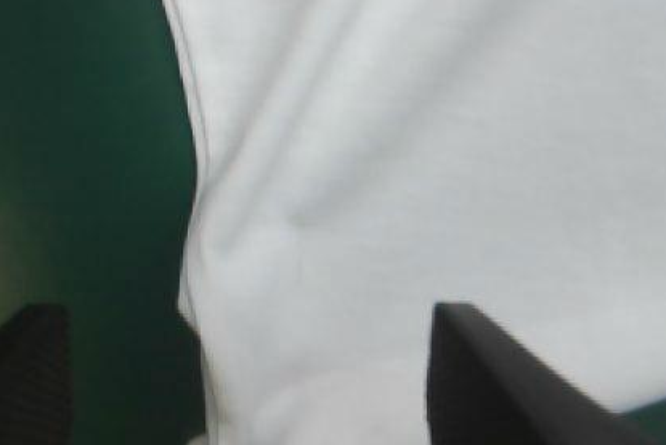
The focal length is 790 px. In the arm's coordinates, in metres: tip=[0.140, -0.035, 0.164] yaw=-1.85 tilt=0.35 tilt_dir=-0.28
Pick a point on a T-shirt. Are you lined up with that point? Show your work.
T-shirt: at (446, 124)
Spot straight below the gripper: (253, 260)
Offset right in the image ~ 0.053 m
Offset up in the image ~ 0.035 m
Image right, in the arm's axes = (cos(yaw), sin(yaw)) = (cos(-1.85), sin(-1.85)) = (-0.276, -0.961)
Image up, in the arm's axes = (-sin(yaw), cos(yaw)) = (0.961, -0.276)
Move = offset right * image right + offset up * image up = 0.053 * (-0.276, -0.961) + 0.035 * (0.961, -0.276) = (0.019, -0.061) m
Goal = tip + move = (0.140, -0.035) + (0.019, -0.061) = (0.159, -0.096) m
Length of the move = sqrt(0.019**2 + (-0.061)**2) = 0.064 m
Lined up (within 0.02 m)? 0.064 >= 0.02, so no
